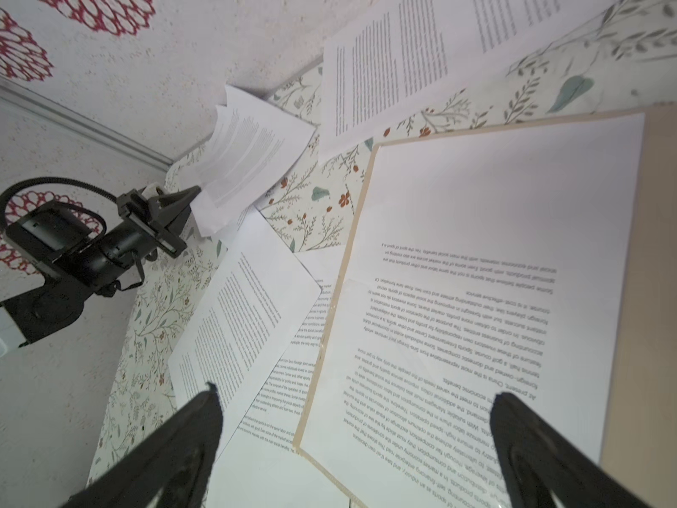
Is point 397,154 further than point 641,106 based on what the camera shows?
Yes

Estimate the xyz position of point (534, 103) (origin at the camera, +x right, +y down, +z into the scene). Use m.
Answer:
(0.158, -0.114, 0.216)

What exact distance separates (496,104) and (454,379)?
0.217 meters

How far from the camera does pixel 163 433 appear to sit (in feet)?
0.253

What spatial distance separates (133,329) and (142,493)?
714 millimetres

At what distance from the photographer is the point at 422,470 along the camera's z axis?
20.7 centimetres

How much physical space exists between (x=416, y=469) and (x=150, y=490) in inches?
7.84

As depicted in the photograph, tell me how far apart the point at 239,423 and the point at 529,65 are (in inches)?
17.86

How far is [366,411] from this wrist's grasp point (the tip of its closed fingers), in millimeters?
171

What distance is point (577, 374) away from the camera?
162 mm

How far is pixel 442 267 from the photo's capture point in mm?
231

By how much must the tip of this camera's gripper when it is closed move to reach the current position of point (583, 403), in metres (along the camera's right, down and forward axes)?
(0.137, 0.033, 0.062)

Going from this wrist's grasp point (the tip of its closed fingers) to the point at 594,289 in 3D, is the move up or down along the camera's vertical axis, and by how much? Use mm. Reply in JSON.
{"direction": "up", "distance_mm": 28}

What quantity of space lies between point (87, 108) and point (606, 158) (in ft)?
2.988

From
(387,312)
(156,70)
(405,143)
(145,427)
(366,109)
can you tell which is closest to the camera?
(387,312)

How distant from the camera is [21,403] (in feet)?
1.998

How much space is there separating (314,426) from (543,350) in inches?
8.21

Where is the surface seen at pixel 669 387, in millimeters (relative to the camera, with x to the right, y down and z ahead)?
(172, 65, 137)

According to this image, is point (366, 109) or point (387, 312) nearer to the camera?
point (387, 312)

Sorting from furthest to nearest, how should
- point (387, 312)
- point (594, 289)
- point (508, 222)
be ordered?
point (387, 312) → point (508, 222) → point (594, 289)

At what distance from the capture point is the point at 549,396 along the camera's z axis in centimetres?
16.8

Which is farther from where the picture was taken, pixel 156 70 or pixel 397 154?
pixel 156 70

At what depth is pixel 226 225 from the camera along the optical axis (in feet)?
1.610

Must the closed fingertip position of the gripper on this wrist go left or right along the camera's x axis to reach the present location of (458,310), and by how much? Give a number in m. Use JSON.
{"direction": "right", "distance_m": 0.088}

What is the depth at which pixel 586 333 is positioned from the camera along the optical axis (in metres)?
0.163

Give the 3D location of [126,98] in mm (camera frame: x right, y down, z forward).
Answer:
(-442, -306, 622)

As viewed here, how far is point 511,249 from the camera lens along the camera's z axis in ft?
0.658
